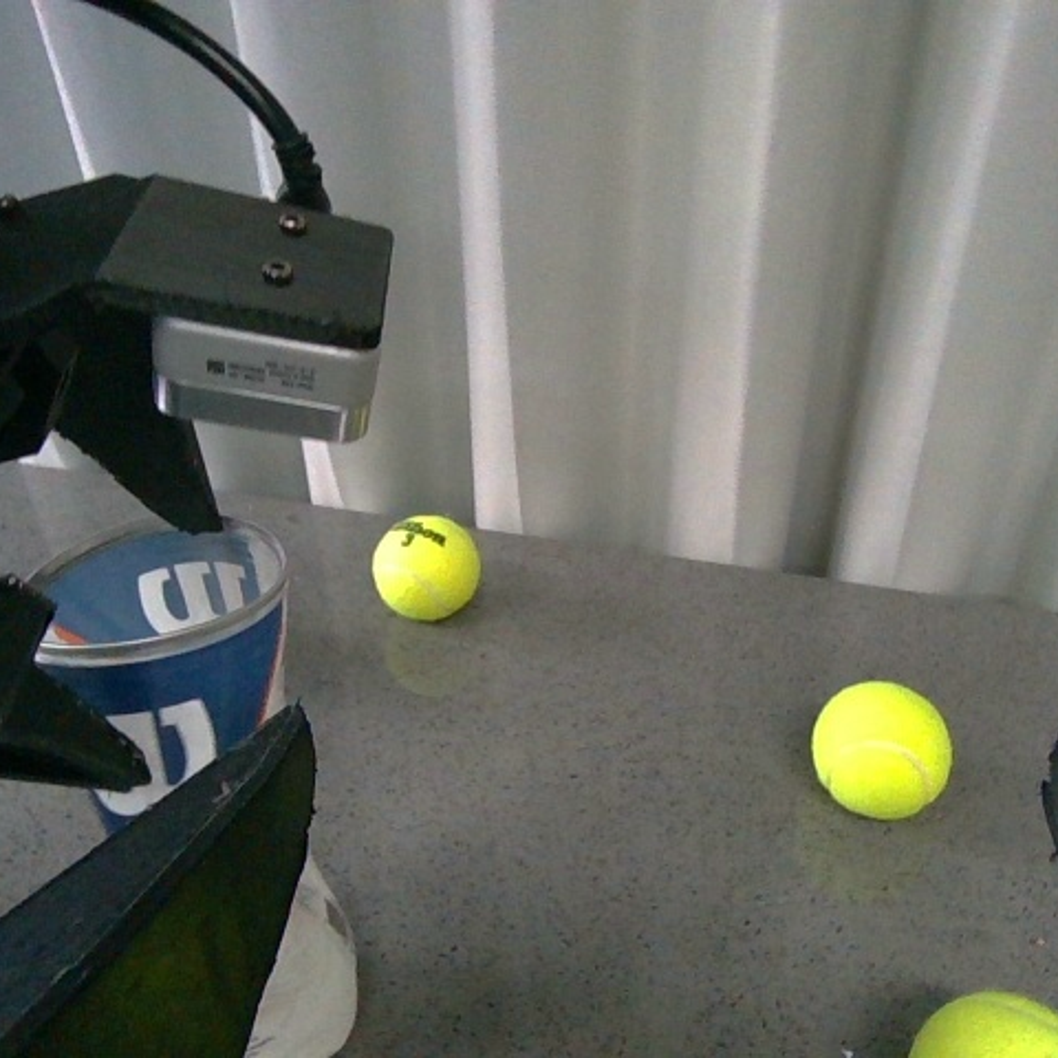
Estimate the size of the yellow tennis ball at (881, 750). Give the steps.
Physical span ≈ 6.6 cm
Opposite edges: (812, 750), (951, 750)
Apparent span = 951 − 812 = 139 px
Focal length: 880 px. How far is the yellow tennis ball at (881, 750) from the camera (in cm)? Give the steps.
Depth = focal length × physical span / apparent span = 880 × 6.6 / 139 = 41.8 cm
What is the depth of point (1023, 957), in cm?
38.6
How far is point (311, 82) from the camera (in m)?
0.545
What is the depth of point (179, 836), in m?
0.076
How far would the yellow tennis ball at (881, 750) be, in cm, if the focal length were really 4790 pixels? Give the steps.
Depth = focal length × physical span / apparent span = 4790 × 6.6 / 139 = 227.4 cm
